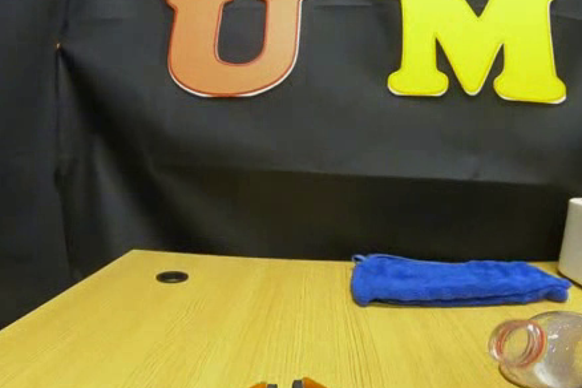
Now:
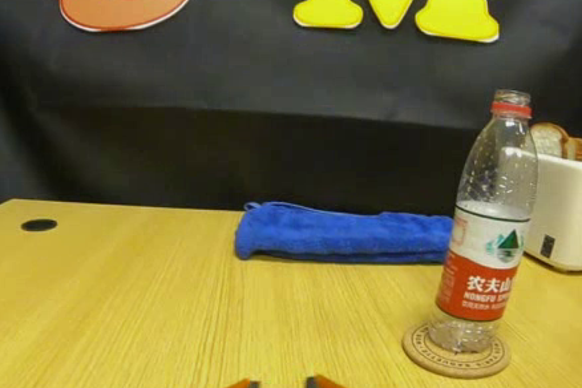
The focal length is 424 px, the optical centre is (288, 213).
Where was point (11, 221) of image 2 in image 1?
[144, 272]
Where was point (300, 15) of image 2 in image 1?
[394, 84]
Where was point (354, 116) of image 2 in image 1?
[445, 176]
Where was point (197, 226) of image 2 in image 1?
[314, 276]
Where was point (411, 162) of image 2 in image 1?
[494, 216]
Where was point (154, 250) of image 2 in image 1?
[286, 299]
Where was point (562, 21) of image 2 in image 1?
out of view
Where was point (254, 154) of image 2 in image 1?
[359, 211]
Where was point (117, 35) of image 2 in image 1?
[228, 101]
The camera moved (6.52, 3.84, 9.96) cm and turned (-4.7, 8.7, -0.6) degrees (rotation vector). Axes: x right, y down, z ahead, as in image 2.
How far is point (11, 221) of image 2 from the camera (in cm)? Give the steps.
In image 1: (144, 272)
Lens distortion: too large to triangulate
Depth ≈ 53.4 cm
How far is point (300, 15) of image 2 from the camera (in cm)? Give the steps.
In image 1: (394, 84)
Lens distortion: too large to triangulate
Depth ≈ 60.1 cm
